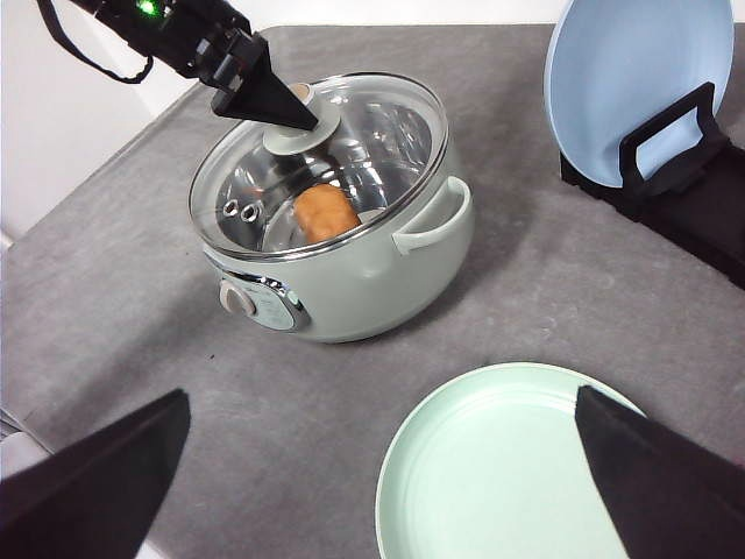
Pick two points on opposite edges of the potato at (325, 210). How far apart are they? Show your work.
Actual span ~ 5.1 cm
Edges: (298, 224), (347, 200)
Span in the image = sqrt((347 - 298)**2 + (224 - 200)**2) = 55 px
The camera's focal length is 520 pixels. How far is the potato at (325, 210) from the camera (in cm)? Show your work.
Depth = focal length * actual span / span in the image = 520 * 5.1 / 55 = 48.2 cm
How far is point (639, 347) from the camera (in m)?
0.411
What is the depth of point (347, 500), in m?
0.403
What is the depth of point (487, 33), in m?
0.783
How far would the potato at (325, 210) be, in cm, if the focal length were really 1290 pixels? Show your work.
Depth = focal length * actual span / span in the image = 1290 * 5.1 / 55 = 119.6 cm
